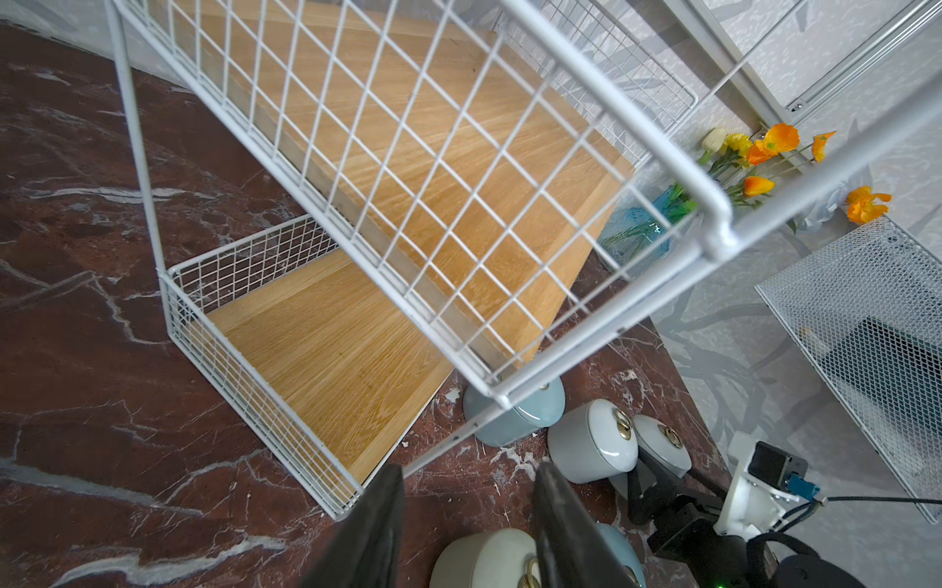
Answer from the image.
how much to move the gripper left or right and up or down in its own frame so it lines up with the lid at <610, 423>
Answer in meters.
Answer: Right 0.156 m, then down 0.198 m.
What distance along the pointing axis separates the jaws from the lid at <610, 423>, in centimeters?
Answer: ~20.2 cm.
